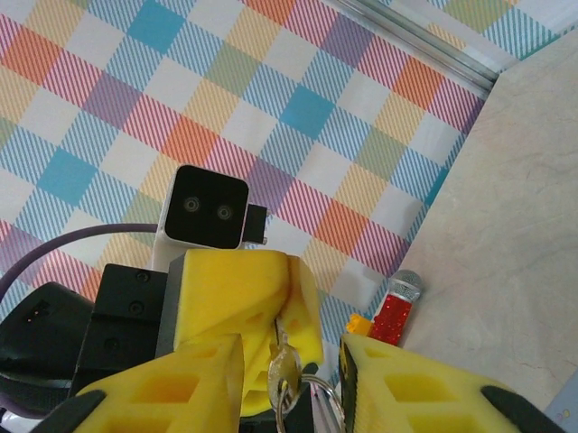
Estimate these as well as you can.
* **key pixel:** (284,368)
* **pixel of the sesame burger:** can't see any sesame burger
